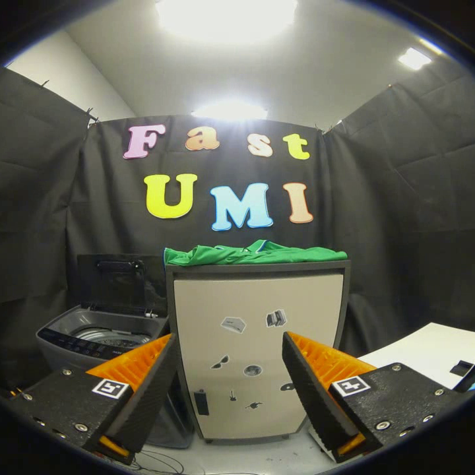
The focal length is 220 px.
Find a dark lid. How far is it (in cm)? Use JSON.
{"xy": [121, 278], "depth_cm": 67.9}
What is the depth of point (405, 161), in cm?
76.9
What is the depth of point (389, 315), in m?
0.87
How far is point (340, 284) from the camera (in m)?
0.44
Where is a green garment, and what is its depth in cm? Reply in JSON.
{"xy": [247, 254], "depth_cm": 45.4}
